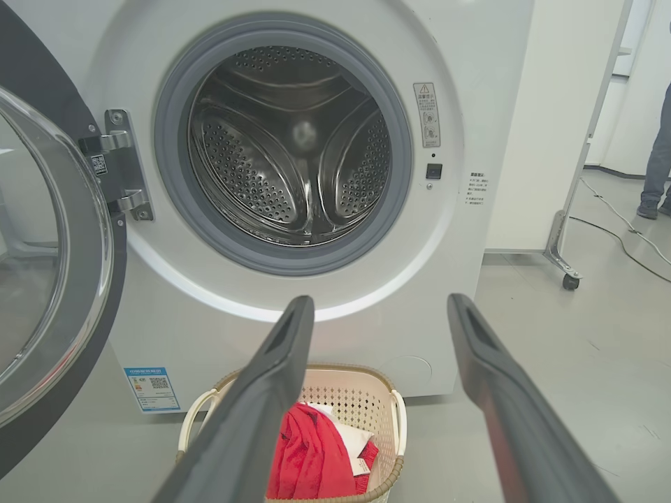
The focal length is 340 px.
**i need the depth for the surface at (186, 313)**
0.553 meters

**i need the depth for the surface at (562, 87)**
0.978 meters

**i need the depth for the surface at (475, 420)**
0.703 meters

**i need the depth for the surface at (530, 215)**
1.169 meters

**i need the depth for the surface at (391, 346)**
0.610 meters

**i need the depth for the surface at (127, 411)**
0.662 meters

